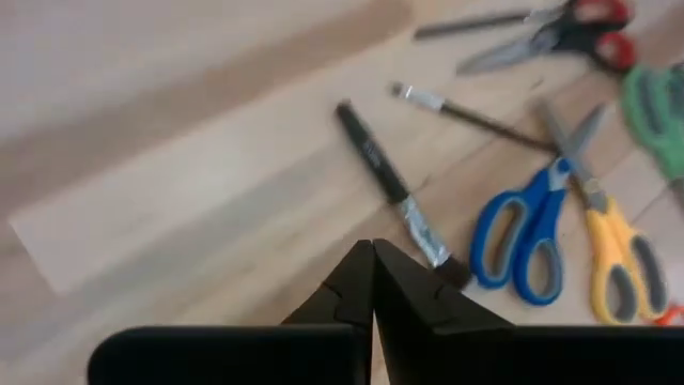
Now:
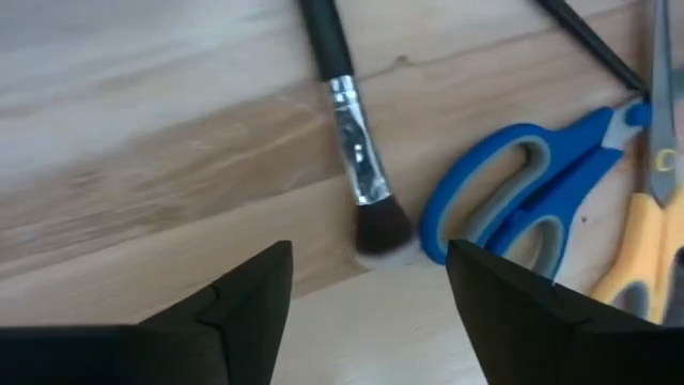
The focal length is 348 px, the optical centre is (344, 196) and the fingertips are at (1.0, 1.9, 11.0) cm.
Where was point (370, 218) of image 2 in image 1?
[444, 271]
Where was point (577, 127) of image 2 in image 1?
[533, 184]
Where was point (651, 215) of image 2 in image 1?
[601, 220]
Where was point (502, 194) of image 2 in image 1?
[510, 236]
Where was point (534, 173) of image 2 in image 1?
[522, 218]
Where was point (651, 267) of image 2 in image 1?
[618, 254]
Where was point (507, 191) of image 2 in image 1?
[511, 234]
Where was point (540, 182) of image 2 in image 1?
[527, 222]
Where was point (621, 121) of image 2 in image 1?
[555, 172]
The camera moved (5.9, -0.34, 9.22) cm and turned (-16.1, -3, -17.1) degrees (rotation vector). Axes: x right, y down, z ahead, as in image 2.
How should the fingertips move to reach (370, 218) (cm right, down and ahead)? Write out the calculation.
Match in image 1: (444, 271)
Lens distortion: small
Without the rotation = (444, 271) rotated by (16.1, 3, 17.1) degrees = (449, 202)
Shift in x = 449 − 370 = 79 px
Pixels from centre = 449 − 344 = 105 px
Depth = (focal length × move right − pixels from centre × move ahead) ÷ shift = (348 × 5.9 − 105 × 9.22) ÷ 79 = (2053.2 − 968.1) ÷ 79 = 1085.1 ÷ 79 = 13.7 cm
Right of the camera = (x − centre x) × depth ÷ focal length = (370 − 344) × 13.7 ÷ 348 = 1.0 cm
Down from the camera = (y − centre y) × depth ÷ focal length = (218 − 196) × 13.7 ÷ 348 = 0.9 cm
From the fingertips = (right, down, depth) − fingertips = (1.0, 0.9, 13.7) − (1.0, 1.9, 11.0) = (0.0, -1.0, 2.7) cm
Between the fingers? no
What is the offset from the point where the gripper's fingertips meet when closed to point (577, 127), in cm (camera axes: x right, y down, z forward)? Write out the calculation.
Match in image 1: (533, 184)
Lens distortion: small, but there's too little parallax to triangulate reliably
Depth by eye ≈ 15.8 cm
Right of the camera = (x − centre x) × depth ÷ focal length = (577 − 344) × 15.8 ÷ 348 = 10.6 cm
Down from the camera = (y − centre y) × depth ÷ focal length = (127 − 196) × 15.8 ÷ 348 = -3.1 cm
From the fingertips = (right, down, depth) − fingertips = (10.6, -3.1, 15.8) − (1.0, 1.9, 11.0) = (9.6, -5.0, 4.8) cm
Between the fingers? no
